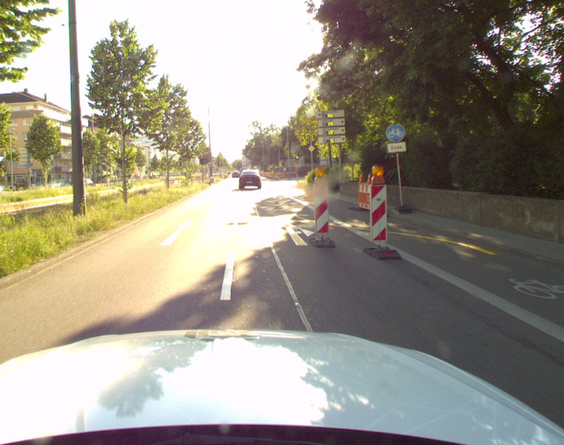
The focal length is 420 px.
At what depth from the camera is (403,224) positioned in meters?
12.9

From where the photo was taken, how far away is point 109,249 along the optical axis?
8.34 metres

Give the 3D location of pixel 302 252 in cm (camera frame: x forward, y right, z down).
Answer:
(831, 31, 54)

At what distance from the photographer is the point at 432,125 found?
57.0 feet

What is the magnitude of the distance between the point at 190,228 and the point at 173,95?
53.5ft

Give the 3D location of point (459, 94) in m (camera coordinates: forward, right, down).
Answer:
(15.19, 5.90, -4.39)

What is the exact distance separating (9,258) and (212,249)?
3.73 m

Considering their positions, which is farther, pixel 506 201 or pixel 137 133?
pixel 137 133

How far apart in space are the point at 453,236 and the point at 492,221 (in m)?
1.05

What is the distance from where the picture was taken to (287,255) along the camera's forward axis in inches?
324

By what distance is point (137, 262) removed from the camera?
23.2 feet

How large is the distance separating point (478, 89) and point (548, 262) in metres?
9.52

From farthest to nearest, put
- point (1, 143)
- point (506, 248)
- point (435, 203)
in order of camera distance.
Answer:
point (1, 143), point (435, 203), point (506, 248)

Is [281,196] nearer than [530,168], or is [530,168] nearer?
[530,168]

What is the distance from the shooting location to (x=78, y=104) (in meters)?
11.0

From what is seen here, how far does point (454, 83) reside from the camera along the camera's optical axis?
1440 cm

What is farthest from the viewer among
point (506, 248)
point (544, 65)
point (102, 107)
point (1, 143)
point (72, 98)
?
point (1, 143)

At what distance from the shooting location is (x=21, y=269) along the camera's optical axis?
6.00 metres

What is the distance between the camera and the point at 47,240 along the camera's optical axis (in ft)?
24.7

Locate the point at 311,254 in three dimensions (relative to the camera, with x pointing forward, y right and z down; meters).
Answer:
(8.21, 0.45, 0.57)

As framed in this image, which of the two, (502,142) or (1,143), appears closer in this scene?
(502,142)

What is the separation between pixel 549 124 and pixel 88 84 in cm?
1571

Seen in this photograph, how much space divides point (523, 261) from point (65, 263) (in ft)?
25.5
